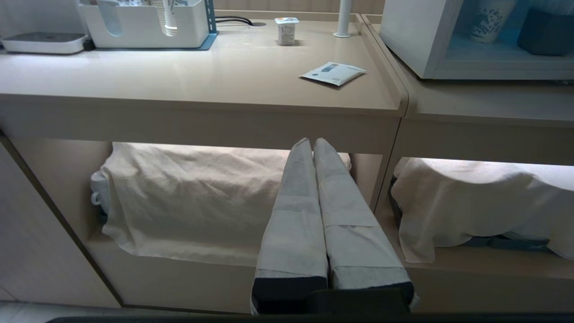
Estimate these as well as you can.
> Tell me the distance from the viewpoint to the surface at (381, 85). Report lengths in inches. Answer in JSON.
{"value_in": 23.3}
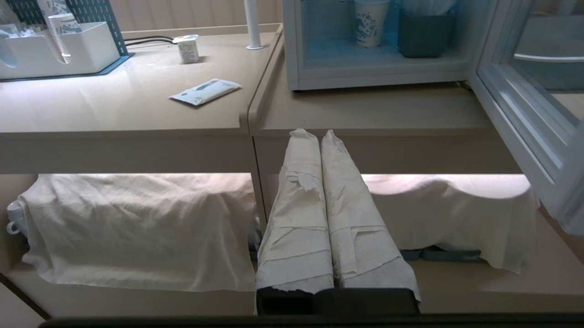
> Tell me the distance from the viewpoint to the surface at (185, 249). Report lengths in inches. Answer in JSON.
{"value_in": 32.5}
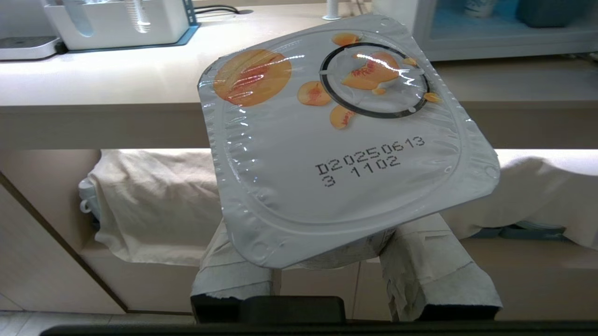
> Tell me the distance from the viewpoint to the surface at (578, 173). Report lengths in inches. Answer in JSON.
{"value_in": 27.1}
